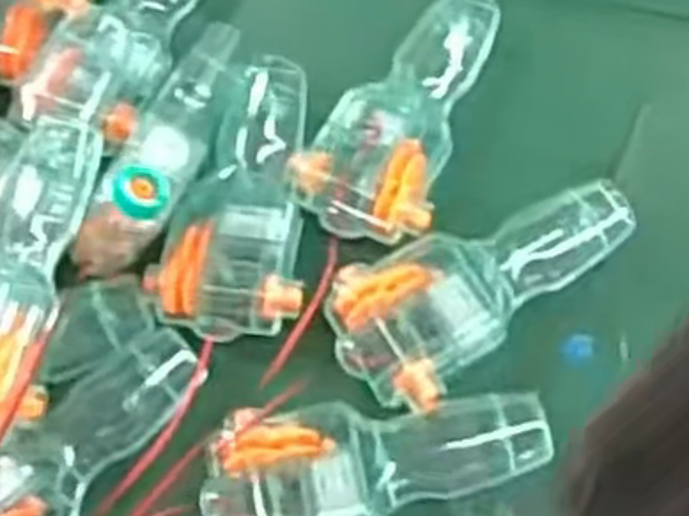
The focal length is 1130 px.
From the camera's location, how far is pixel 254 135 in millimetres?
486

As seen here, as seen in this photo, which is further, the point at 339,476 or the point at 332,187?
the point at 332,187

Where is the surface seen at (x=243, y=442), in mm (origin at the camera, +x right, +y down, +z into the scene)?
(-37, 67, 415)

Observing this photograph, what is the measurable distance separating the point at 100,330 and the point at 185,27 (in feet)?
0.518

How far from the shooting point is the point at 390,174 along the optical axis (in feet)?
1.495

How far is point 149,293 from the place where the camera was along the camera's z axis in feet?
1.481

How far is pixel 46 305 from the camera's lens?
419 millimetres

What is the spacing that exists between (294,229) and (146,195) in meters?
0.067

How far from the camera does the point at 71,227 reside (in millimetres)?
434

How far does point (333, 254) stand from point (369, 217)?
2.1 centimetres

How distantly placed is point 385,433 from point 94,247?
5.39 inches

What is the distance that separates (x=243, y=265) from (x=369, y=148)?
7.1 cm

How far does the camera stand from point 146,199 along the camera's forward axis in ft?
1.391

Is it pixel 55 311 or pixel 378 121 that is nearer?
pixel 55 311

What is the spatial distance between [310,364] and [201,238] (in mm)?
67

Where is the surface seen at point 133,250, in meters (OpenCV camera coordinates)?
(-0.084, -0.003, 0.456)

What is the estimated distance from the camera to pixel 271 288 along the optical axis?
17.37 inches

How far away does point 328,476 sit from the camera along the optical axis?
1.345 feet

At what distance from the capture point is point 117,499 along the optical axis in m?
0.422

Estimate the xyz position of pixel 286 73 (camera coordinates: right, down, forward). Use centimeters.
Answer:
(-2.6, -8.1, 49.5)

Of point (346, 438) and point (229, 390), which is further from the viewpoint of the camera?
point (229, 390)
